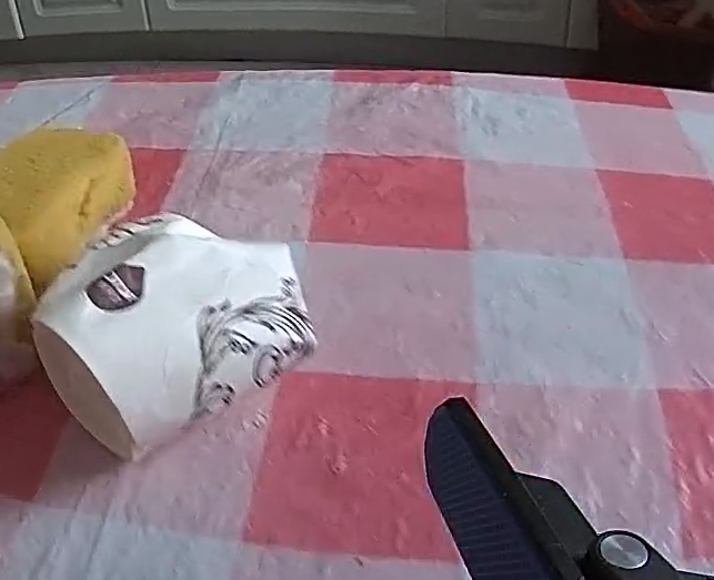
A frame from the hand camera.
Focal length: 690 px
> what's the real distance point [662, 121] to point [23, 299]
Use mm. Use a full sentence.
The distance of point [662, 121] from point [23, 299] is about 285 mm.
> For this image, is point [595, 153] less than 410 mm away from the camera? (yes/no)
yes
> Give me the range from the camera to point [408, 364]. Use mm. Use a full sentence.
In camera coordinates, point [408, 364] has a depth of 202 mm.
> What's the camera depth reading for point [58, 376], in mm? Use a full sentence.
The depth at point [58, 376] is 157 mm.
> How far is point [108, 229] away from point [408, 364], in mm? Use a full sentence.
The actual distance between point [108, 229] and point [408, 364] is close to 118 mm.
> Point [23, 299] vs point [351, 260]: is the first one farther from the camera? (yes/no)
no
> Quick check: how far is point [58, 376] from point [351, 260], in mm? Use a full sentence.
In the real scene, point [58, 376] and point [351, 260] are separated by 108 mm, point to point.
